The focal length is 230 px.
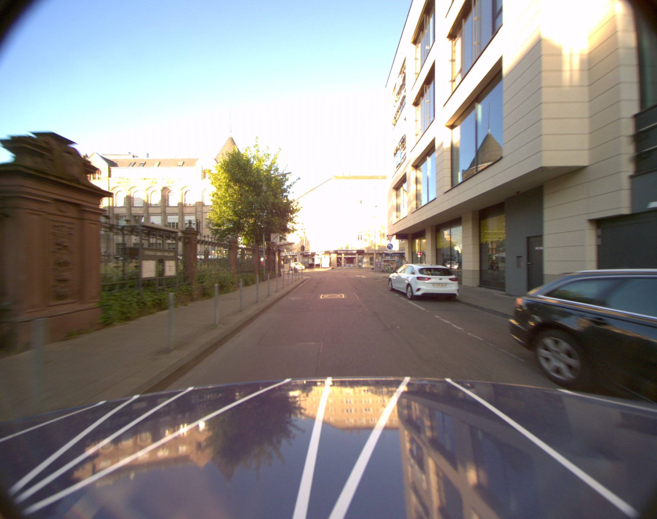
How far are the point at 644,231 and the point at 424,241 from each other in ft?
43.1

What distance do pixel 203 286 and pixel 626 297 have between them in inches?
391

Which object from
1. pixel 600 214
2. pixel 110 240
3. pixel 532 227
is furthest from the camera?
pixel 532 227

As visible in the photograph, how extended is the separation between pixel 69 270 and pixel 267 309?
4.75 m

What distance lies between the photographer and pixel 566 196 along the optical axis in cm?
672

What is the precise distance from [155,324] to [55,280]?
2.08 meters

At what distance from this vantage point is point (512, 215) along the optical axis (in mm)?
9019

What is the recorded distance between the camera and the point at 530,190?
26.0 feet

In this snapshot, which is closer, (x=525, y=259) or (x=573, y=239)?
(x=573, y=239)

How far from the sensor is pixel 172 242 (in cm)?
708

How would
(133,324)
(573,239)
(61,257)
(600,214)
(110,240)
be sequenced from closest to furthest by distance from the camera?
(61,257)
(110,240)
(133,324)
(600,214)
(573,239)

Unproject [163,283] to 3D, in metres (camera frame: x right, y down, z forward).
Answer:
(-4.76, 0.62, 6.59)

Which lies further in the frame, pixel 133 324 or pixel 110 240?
pixel 133 324

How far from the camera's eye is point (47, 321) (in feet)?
12.7

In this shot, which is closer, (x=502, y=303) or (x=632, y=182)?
(x=632, y=182)

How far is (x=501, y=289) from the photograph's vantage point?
10.1 meters

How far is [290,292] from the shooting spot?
1221cm

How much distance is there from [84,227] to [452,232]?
1562 cm

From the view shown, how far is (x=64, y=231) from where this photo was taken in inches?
165

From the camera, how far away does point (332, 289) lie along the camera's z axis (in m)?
13.4

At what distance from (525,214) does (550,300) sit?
702cm

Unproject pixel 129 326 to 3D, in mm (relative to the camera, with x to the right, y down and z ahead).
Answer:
(-4577, 1465, 5269)

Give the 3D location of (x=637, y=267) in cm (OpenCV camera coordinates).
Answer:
(719, 13, 540)
